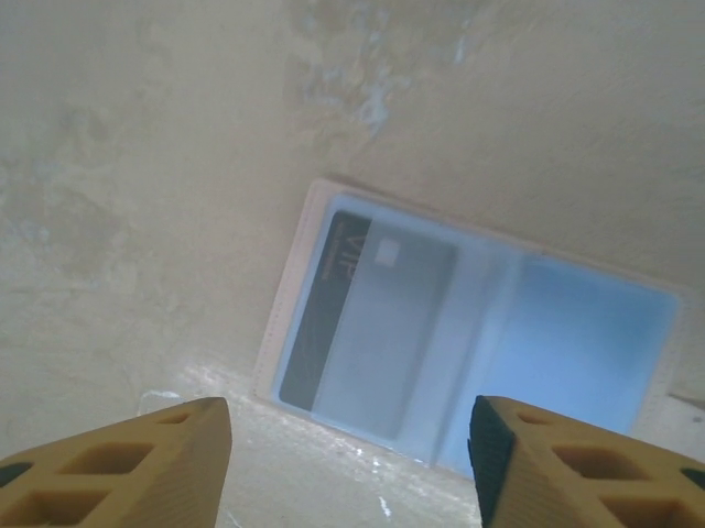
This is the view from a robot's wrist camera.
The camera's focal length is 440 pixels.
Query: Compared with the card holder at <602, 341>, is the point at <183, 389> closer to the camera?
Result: No.
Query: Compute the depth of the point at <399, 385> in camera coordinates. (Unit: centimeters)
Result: 18.8
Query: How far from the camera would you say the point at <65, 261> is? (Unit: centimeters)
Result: 22.2
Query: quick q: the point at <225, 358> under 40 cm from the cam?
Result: Yes.
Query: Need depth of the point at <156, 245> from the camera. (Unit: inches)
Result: 8.4
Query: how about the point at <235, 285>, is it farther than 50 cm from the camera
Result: No.
